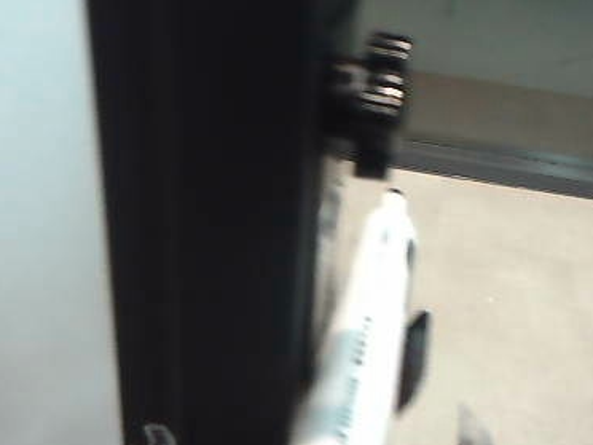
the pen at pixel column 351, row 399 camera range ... 4.6 inches
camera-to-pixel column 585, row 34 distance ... 64.3 inches
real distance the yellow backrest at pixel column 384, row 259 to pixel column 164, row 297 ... not in the image
